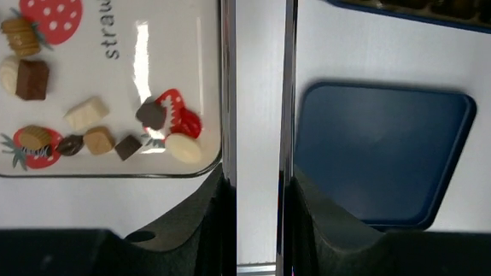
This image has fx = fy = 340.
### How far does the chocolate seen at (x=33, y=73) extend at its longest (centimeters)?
Around 3.4 cm, longest side.

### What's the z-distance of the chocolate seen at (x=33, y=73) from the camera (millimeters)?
Close to 291 mm.

